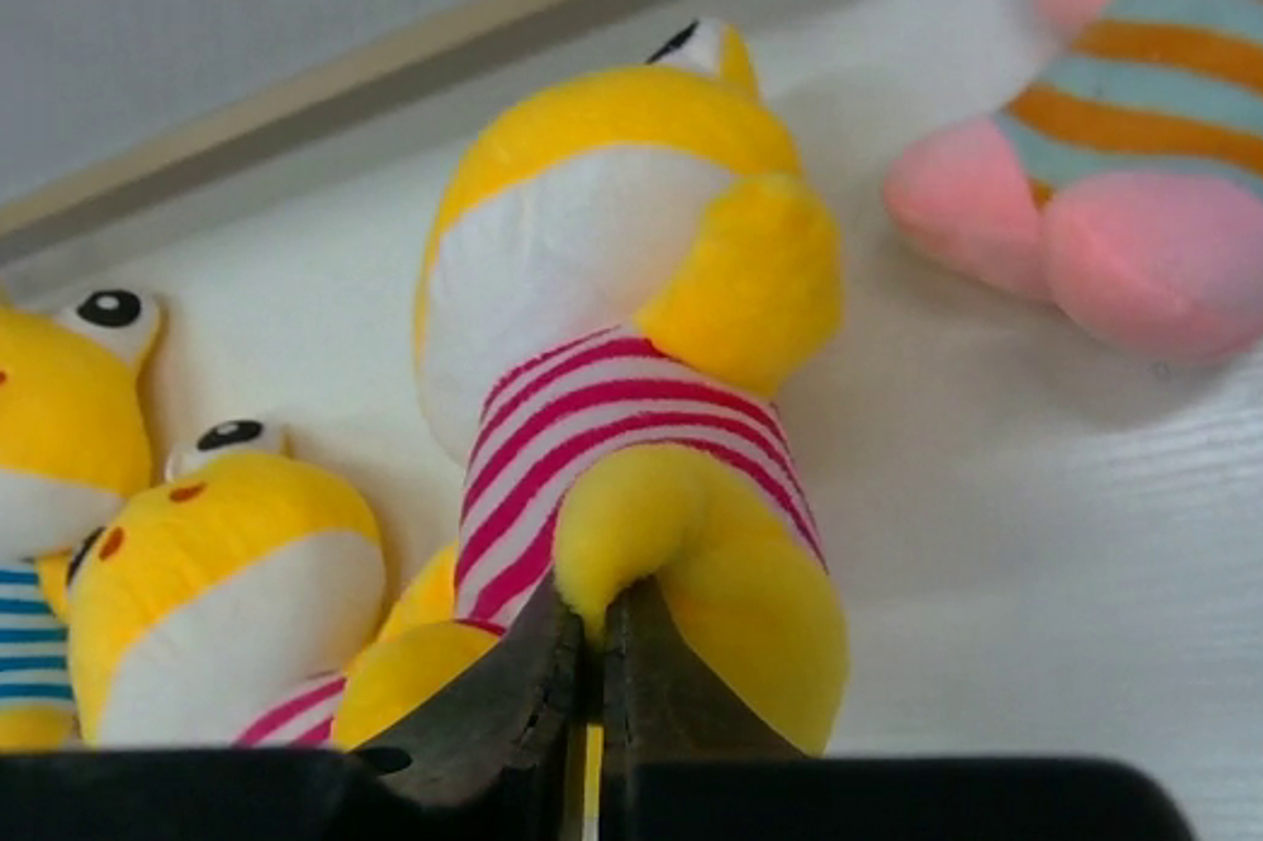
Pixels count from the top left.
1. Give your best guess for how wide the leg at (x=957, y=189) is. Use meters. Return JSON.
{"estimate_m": 0.027}
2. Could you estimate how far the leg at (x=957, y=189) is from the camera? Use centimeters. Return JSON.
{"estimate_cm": 22.3}
